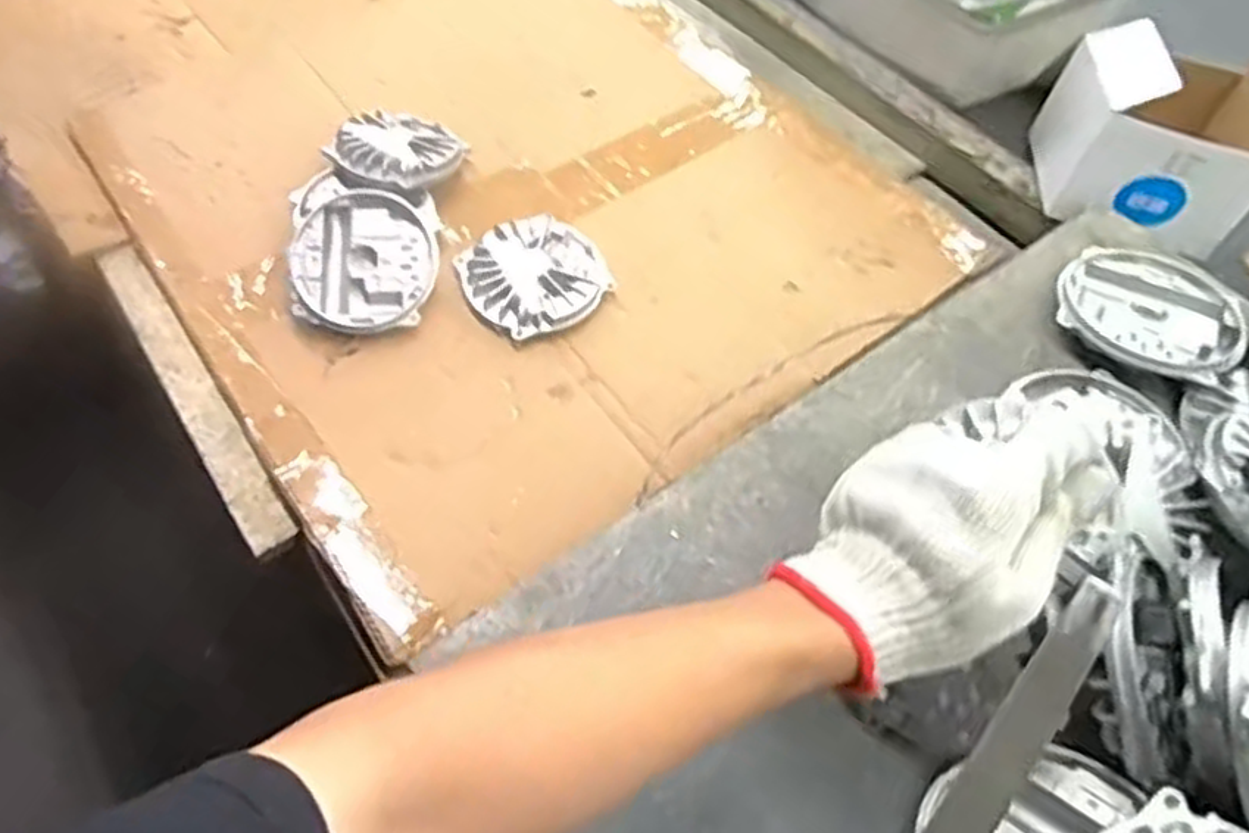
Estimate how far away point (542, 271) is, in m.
0.72
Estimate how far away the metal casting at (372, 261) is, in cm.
73.0
